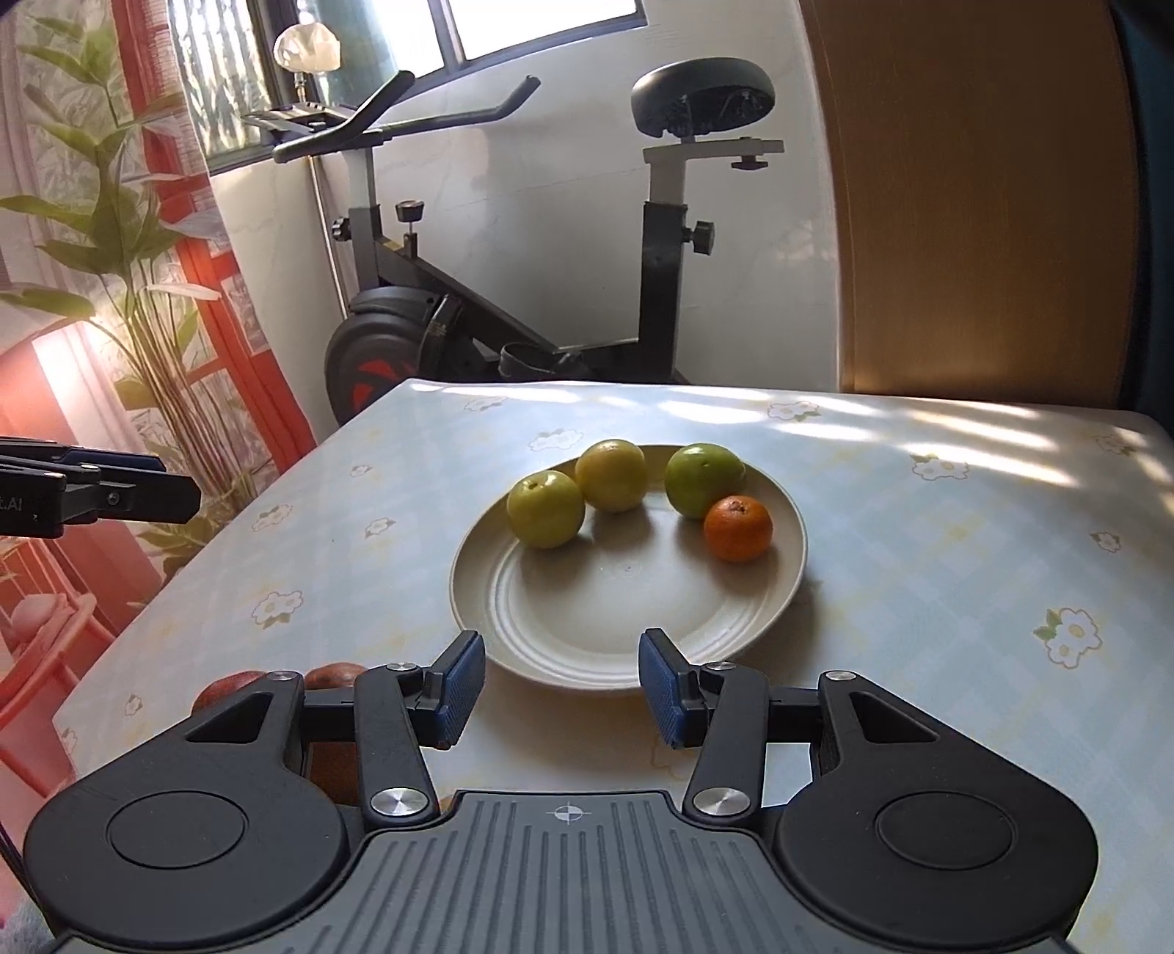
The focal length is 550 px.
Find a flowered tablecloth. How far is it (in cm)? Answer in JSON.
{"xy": [954, 588], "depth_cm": 24.3}
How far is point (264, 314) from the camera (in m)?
1.11
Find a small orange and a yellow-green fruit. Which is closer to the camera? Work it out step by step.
Small orange: pixel (738, 528), depth: about 28.3 cm
Yellow-green fruit: pixel (611, 474), depth: about 33.5 cm
Comparison: 28.3 < 33.5
Answer: small orange
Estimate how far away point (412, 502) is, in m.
0.44
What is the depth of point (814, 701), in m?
0.09
